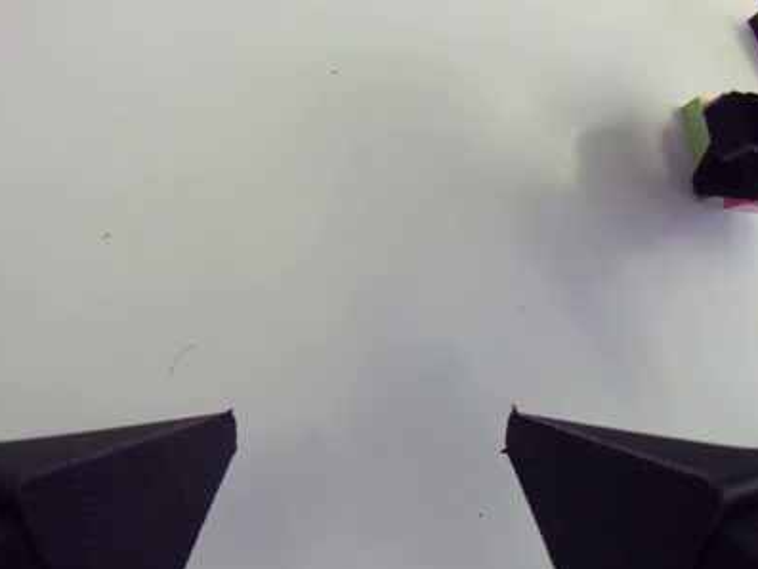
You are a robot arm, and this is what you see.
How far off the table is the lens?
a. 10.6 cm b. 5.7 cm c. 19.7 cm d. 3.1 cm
c.
